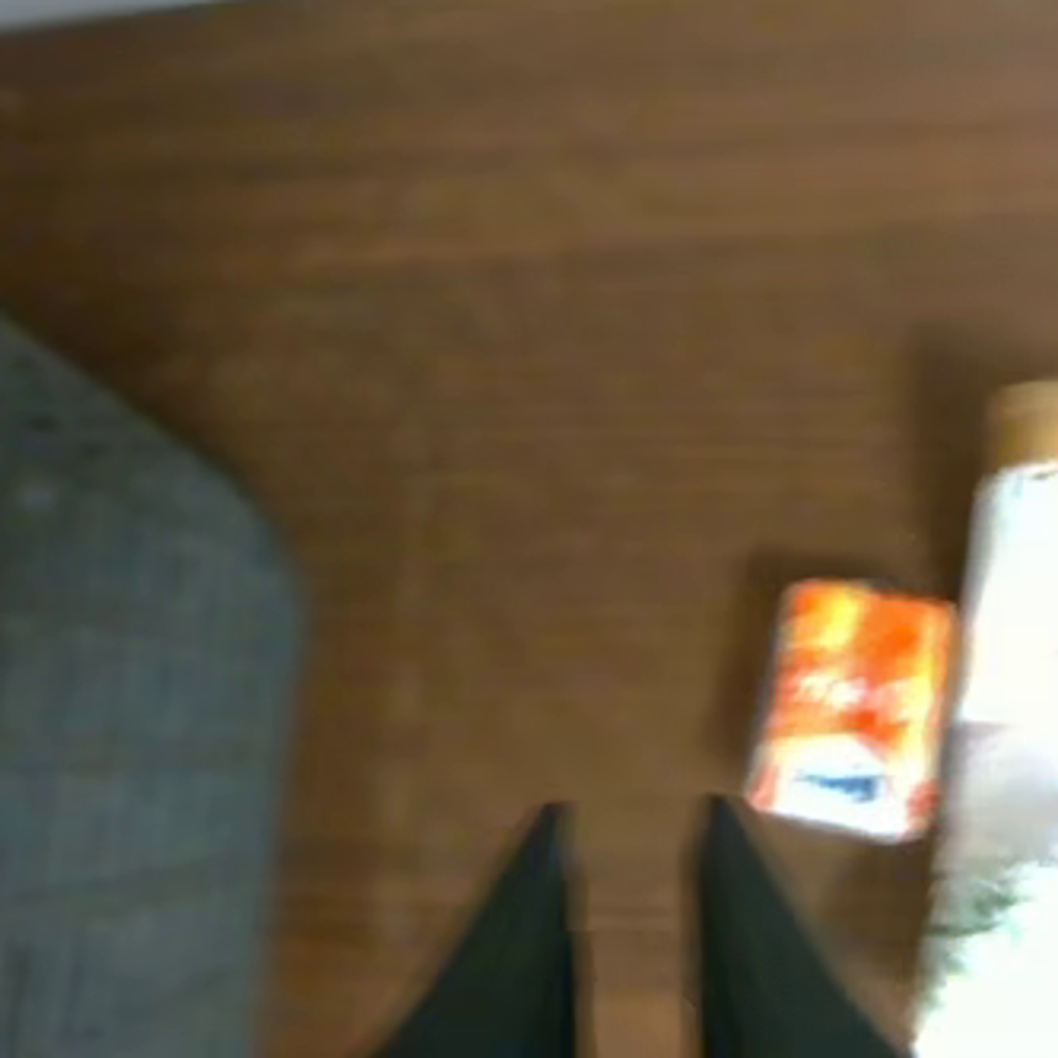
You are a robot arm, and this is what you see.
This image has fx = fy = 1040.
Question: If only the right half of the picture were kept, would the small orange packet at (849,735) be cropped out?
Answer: no

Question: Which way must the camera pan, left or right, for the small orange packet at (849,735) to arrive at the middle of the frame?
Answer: right

